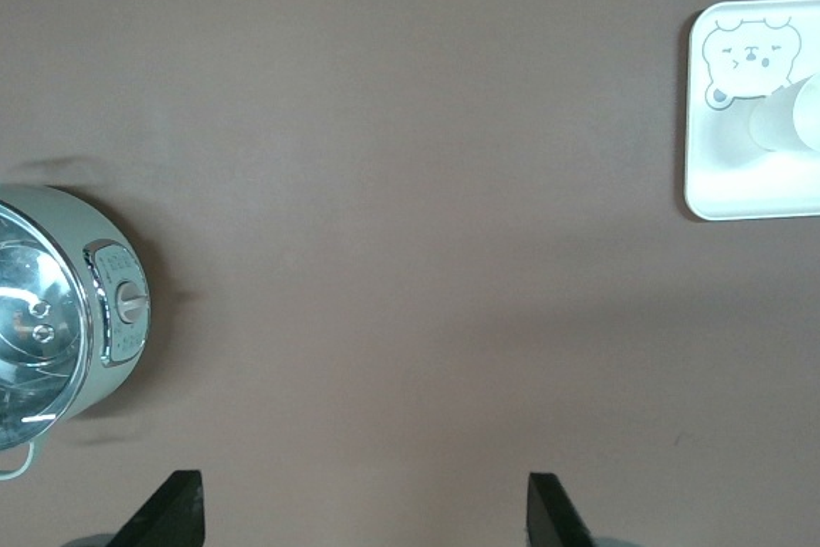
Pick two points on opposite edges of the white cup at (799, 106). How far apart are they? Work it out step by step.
Real span ≈ 6.2 cm
Edges: (799, 81), (799, 149)
Span in the image = 149 − 81 = 68 px
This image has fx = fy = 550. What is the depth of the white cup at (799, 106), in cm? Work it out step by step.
Depth = focal length × real span / span in the image = 550 × 6.2 / 68 = 50.1 cm
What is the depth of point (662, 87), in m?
0.58
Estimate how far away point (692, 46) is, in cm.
57.0
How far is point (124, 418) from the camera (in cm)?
64.0
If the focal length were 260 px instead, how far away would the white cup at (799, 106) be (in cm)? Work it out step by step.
Depth = focal length × real span / span in the image = 260 × 6.2 / 68 = 23.7 cm
